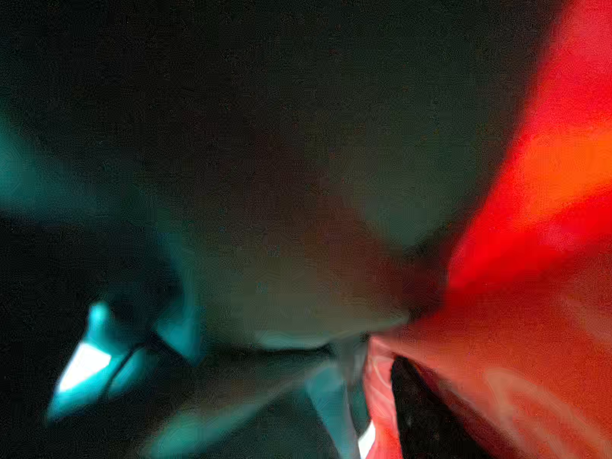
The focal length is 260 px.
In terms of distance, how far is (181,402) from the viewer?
9.2 cm

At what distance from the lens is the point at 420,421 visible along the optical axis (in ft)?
0.227

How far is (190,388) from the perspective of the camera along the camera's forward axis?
9.9 cm

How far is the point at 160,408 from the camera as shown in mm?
89

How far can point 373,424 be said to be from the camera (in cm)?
15.8

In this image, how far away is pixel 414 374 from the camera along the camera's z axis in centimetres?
8.0

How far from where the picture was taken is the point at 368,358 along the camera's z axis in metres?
0.142

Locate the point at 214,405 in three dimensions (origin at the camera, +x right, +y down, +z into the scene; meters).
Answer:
(-0.029, 0.052, 0.082)

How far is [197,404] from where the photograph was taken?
7.7cm

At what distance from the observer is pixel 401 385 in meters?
0.083
